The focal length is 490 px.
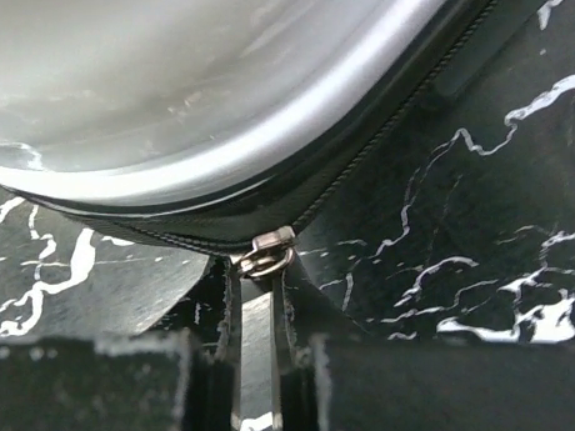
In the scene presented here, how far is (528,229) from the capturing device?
0.735 ft

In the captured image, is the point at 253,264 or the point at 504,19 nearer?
the point at 253,264

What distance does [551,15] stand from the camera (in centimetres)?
22.5

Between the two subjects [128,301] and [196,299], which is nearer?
[196,299]

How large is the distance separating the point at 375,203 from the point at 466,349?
0.20 metres

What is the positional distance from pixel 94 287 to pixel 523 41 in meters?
0.24

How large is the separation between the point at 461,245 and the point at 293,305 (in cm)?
15.3

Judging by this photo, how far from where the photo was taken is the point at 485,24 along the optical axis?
0.23 meters

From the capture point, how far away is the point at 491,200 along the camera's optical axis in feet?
0.74

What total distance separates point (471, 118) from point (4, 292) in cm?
25.3

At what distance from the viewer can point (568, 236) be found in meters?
0.22

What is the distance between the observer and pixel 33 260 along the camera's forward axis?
10.00 inches

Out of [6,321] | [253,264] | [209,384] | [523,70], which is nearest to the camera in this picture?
[209,384]

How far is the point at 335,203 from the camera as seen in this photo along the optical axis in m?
0.23

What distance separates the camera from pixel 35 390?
0.105 ft

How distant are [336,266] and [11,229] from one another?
0.568 feet

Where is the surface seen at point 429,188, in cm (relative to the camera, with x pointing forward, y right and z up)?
(23.0, 6.6, 1.3)

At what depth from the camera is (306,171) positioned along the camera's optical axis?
98 mm

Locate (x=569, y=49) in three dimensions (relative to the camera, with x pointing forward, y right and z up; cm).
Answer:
(22.4, 12.9, 7.6)

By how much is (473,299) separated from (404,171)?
65mm

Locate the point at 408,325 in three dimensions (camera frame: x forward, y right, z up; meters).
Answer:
(0.229, 0.055, -0.050)

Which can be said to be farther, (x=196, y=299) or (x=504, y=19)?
(x=504, y=19)

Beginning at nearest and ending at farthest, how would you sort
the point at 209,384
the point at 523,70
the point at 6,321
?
1. the point at 209,384
2. the point at 523,70
3. the point at 6,321
